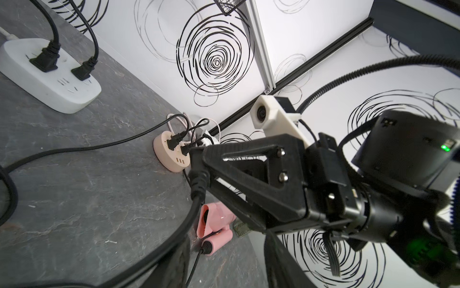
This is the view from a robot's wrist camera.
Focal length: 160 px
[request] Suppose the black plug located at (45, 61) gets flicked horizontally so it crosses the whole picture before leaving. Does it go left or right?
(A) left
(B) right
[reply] B
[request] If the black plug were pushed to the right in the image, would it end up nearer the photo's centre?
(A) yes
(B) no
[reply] A
